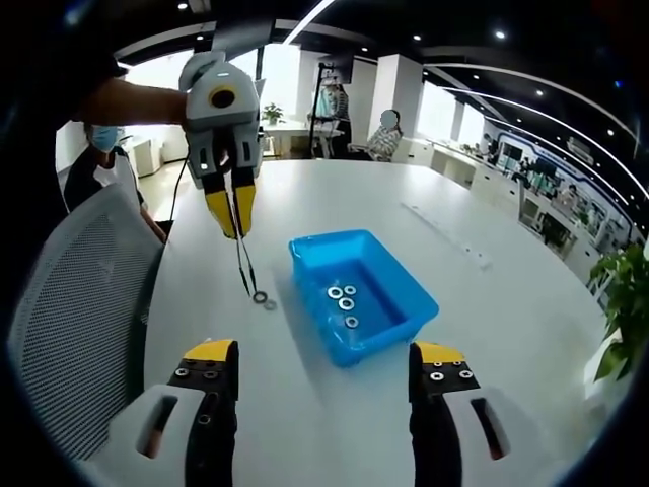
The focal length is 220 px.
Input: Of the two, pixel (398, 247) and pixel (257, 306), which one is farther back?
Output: Pixel (398, 247).
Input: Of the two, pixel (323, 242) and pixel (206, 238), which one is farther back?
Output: Pixel (206, 238).
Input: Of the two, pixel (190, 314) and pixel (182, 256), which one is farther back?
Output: Pixel (182, 256).
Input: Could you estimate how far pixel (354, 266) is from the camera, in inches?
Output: 12.7 inches.
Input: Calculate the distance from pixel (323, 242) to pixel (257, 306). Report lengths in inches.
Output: 4.9 inches.
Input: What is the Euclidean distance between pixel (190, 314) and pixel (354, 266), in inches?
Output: 9.5 inches.
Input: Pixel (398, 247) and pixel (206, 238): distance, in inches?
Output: 13.9 inches.
